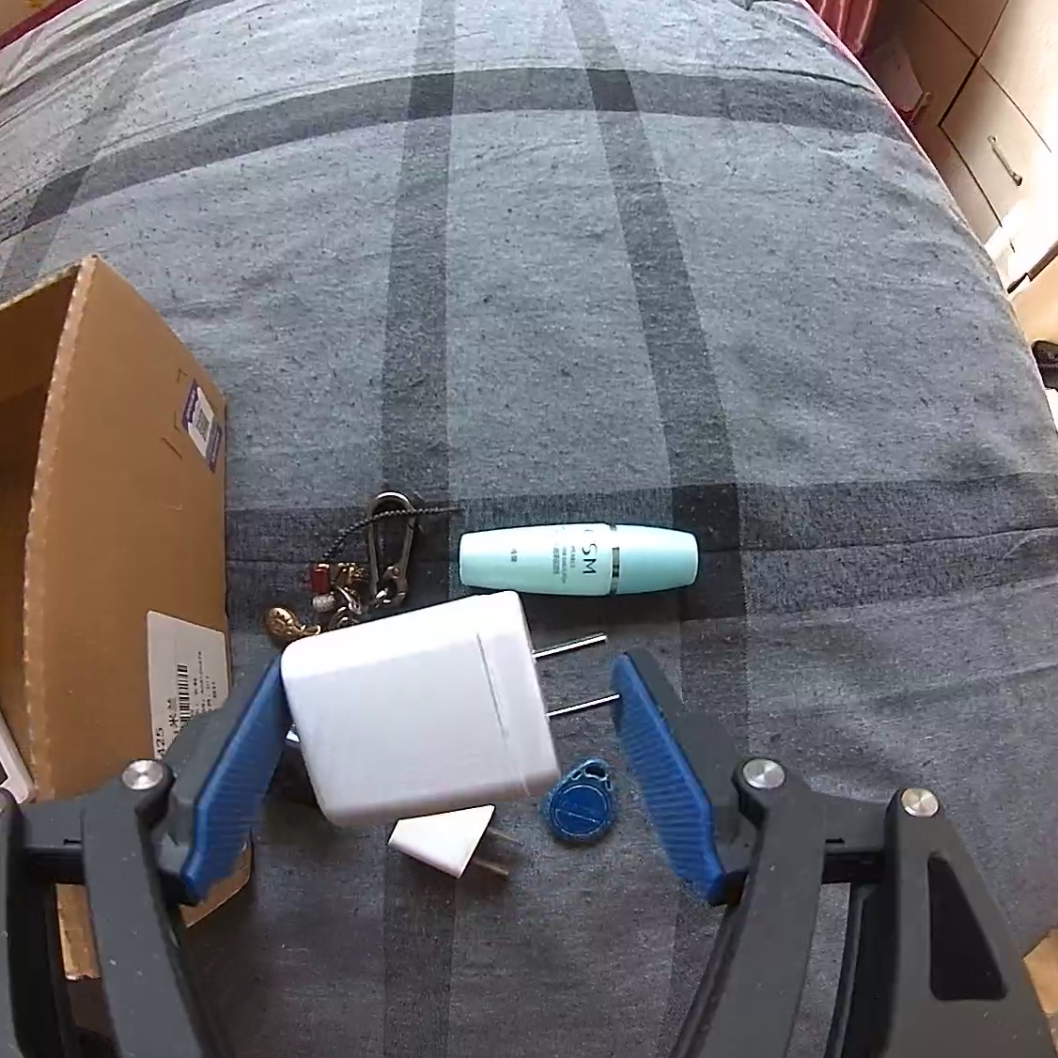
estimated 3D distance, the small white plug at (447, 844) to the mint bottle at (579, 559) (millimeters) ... 111
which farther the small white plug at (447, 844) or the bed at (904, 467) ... bed
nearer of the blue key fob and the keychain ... blue key fob
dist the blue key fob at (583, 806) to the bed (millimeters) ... 204
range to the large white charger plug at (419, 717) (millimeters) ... 103
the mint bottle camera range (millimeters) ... 200
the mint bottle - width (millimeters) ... 26
